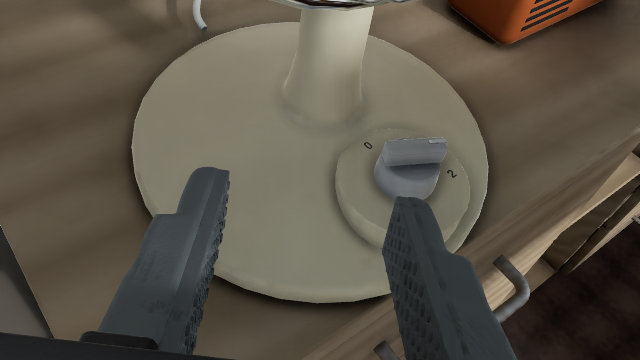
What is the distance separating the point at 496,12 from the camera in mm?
408

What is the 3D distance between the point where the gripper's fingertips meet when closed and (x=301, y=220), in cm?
11.1

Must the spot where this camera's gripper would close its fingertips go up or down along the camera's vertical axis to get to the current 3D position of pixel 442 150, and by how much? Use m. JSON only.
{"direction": "up", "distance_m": 0.024}

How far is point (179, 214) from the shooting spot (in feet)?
0.427

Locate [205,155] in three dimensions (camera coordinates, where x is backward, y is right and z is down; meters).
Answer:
(-0.292, -0.061, -0.013)

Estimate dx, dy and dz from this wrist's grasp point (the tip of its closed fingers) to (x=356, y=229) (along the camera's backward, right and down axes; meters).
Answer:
(-0.111, 0.022, 0.015)

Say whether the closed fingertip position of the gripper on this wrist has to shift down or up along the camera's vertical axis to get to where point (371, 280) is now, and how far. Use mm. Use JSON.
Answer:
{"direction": "down", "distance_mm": 40}

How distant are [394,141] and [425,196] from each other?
34 mm

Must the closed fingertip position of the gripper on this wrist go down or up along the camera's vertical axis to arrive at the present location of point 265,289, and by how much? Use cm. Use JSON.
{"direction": "down", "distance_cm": 4.4}

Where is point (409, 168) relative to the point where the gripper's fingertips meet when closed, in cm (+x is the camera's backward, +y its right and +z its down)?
(-10.3, 4.7, -1.5)

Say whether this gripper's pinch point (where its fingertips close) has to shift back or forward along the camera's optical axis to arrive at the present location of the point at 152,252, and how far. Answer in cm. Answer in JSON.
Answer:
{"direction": "back", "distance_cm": 4.9}

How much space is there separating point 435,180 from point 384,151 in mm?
30

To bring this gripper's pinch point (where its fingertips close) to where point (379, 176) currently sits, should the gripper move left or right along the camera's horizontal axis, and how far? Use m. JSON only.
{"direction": "right", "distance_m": 0.033}

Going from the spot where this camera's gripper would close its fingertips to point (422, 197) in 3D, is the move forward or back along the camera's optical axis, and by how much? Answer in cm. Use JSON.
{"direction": "forward", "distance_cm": 10.9}

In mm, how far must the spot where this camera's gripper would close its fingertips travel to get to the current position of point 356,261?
113

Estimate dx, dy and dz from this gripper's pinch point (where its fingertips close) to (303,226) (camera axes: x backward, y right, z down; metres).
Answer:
(-0.110, -0.005, 0.014)

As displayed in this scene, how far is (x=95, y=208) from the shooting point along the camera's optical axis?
0.961 feet

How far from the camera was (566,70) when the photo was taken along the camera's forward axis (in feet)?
1.368

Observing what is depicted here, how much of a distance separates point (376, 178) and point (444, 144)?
0.123 feet

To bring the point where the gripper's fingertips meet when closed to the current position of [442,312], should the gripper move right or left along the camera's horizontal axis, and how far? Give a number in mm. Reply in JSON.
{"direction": "right", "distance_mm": 29}
